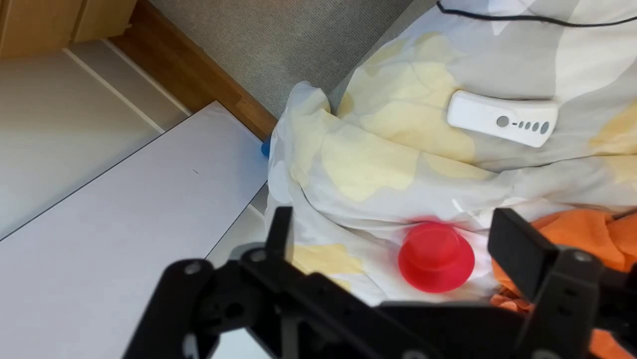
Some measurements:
**One statement says the red cup is right of the image centre; another says it is left. Which should be accepted, the first or the second?**
The first

**Where would you grab the white remote, its right or left side, to pull it out toward the nearest side edge of the image?**
Right

**Which side, right or left, should the arm veer to deliberately nudge the white remote?**
Right

**Ranking the objects by how close they appear to the image's bottom edge, closest first, does the white remote rank above the red cup?**
No

**Relative to the red cup, is steering to the right a move toward or away from it?**
Toward

